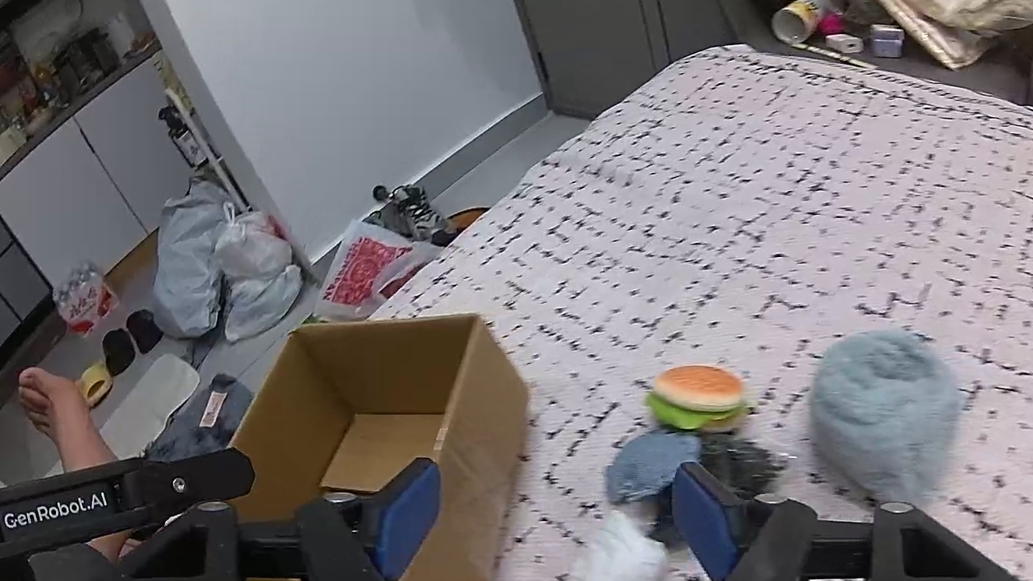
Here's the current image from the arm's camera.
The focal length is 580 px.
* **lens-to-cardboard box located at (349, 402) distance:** 416 millimeters
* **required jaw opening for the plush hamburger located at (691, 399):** 57 millimeters
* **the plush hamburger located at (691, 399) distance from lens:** 314 millimeters
